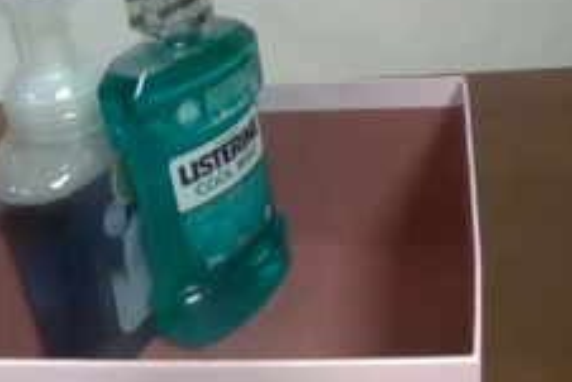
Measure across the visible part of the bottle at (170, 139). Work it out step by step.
Real span ≈ 5.9 cm
Edges: (118, 148), (258, 126)
Span in pixels = √((258 - 118)² + (148 - 126)²) = 142 px
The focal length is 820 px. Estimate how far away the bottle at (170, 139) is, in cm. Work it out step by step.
Distance = focal length × real span / span in pixels = 820 × 5.9 / 142 = 34.1 cm
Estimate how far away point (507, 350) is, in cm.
35.6
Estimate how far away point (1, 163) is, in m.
0.32
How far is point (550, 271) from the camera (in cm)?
40.1
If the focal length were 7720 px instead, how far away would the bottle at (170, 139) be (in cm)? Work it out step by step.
Distance = focal length × real span / span in pixels = 7720 × 5.9 / 142 = 320.8 cm
